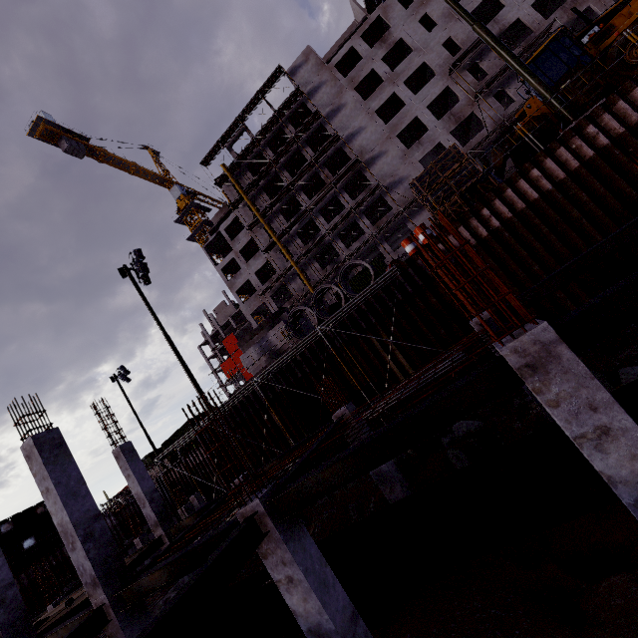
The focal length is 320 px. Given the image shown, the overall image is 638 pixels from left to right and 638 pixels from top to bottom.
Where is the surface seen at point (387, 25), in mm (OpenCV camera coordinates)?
(8014, -34454, 37438)

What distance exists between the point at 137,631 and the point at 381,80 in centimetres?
5054

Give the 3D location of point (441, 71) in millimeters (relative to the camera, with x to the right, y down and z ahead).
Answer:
(12992, -26355, 33938)

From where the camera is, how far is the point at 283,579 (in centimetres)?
525

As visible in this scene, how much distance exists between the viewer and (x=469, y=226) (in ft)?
41.1

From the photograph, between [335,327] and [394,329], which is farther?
[335,327]

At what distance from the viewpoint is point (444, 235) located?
413cm

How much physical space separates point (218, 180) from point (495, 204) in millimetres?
40046

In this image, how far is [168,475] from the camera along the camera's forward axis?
3002 cm

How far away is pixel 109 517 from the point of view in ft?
109

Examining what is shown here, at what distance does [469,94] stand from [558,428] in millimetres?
38548

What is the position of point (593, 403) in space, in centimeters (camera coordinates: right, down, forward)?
(310, 95, 360)

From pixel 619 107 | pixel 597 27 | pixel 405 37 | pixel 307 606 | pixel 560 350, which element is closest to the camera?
pixel 560 350

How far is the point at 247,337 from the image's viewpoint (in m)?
21.2

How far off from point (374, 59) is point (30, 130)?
45.4 m

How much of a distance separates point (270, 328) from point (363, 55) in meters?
36.0

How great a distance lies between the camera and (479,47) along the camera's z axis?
32.3 m

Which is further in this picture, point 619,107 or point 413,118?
point 413,118

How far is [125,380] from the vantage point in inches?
1326

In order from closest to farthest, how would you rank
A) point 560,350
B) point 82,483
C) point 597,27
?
point 560,350 → point 82,483 → point 597,27

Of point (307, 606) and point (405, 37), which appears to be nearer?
point (307, 606)

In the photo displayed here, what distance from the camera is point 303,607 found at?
514cm

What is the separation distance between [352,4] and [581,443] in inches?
2259
